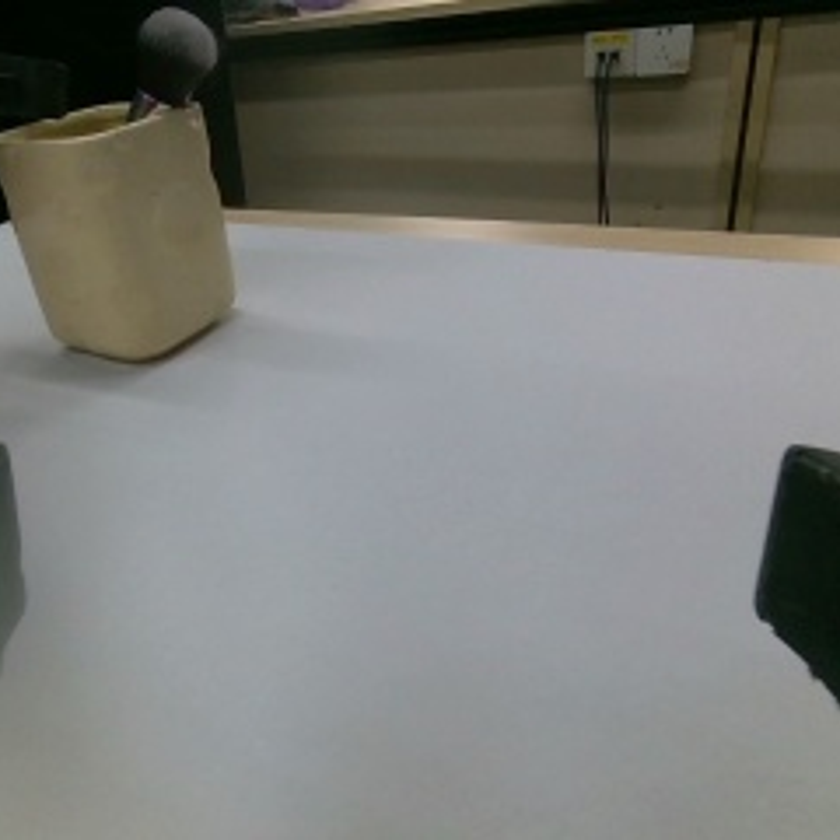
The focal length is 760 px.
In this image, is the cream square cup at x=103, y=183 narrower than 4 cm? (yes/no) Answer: No
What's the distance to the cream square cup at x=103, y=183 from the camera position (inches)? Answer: 12.8 in
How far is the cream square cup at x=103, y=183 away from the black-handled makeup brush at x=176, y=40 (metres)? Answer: 0.071 m
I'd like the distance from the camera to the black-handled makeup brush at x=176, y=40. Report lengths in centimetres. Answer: 33.0 cm
